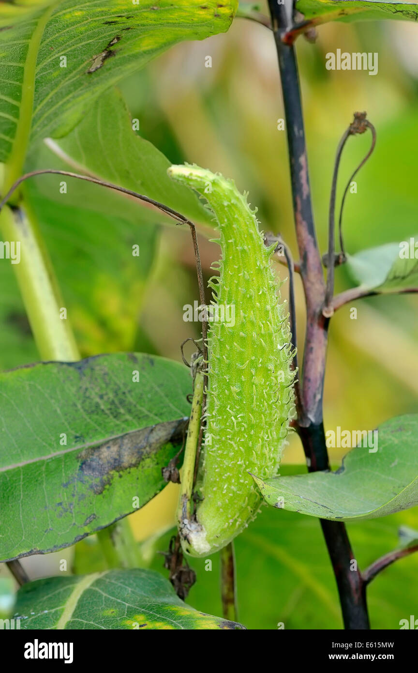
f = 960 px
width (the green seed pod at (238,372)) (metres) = 0.022
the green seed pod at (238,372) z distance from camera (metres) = 0.248
